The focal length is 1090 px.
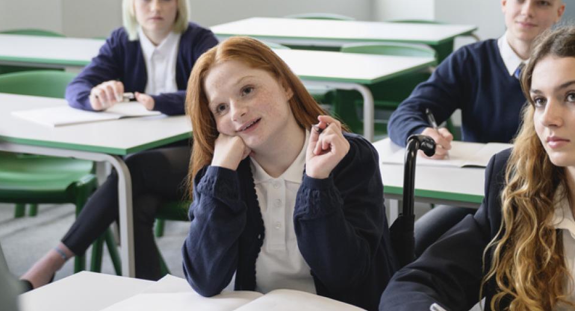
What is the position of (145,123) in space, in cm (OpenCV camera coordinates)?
(-45, -10, 351)

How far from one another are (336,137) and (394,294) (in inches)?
16.2

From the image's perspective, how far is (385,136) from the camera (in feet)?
17.8

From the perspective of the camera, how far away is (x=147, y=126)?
3454mm

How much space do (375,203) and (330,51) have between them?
118 inches

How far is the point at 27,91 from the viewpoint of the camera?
4.21 m

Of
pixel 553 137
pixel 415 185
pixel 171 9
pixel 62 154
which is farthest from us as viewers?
pixel 171 9

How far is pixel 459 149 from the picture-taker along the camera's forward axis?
3.11 meters

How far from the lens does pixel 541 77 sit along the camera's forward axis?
186 cm

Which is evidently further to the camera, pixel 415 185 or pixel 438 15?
pixel 438 15

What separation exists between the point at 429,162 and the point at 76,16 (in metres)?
3.73

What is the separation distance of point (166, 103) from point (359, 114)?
142cm

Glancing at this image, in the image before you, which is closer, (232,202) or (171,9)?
(232,202)

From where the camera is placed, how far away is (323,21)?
19.0 feet

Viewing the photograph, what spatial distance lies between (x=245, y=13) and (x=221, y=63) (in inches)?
188

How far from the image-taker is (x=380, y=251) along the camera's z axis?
2.18 metres

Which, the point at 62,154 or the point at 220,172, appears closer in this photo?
the point at 220,172

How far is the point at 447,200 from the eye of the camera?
8.56 feet

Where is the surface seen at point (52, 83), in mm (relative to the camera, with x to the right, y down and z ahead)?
(-886, -274, 4201)

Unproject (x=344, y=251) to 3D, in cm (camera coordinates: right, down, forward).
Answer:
(11, 18, 205)

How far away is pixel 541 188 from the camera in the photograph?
1.85m

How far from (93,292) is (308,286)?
1.34 feet

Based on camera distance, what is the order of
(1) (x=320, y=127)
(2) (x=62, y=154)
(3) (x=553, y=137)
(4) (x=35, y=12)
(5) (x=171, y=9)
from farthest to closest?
(4) (x=35, y=12)
(5) (x=171, y=9)
(2) (x=62, y=154)
(1) (x=320, y=127)
(3) (x=553, y=137)
